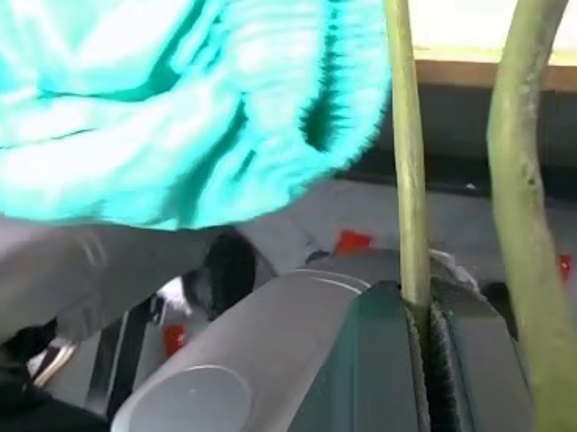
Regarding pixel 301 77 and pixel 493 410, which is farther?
pixel 301 77

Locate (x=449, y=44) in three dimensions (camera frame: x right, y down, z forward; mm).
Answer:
(34, -36, 129)

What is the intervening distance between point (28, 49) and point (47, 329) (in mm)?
323

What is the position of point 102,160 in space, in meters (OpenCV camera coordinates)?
(-0.051, -0.015, 0.176)

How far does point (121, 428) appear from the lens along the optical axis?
0.271 metres

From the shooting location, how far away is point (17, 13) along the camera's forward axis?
0.171m

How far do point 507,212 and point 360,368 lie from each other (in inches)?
0.99

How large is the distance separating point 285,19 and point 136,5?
44 millimetres

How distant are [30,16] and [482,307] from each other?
14.4cm

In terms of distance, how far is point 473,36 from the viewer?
12.7 centimetres

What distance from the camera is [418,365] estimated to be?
70 mm

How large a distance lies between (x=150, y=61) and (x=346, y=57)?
0.053 m

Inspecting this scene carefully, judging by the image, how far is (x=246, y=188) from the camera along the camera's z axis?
159 mm

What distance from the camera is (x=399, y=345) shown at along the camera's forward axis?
0.072m

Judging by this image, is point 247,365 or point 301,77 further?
point 247,365

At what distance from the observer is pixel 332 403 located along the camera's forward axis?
0.223 ft

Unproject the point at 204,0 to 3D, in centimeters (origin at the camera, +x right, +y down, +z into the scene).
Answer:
(-1.9, -5.0, 14.8)

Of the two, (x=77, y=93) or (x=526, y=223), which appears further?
(x=77, y=93)

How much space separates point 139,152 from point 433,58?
80 millimetres

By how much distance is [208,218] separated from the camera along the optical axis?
0.581ft

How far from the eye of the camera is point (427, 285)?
85 mm

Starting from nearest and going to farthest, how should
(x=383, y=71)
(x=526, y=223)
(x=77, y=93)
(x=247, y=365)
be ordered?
(x=526, y=223)
(x=383, y=71)
(x=77, y=93)
(x=247, y=365)

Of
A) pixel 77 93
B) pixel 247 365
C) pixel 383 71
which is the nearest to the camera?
pixel 383 71
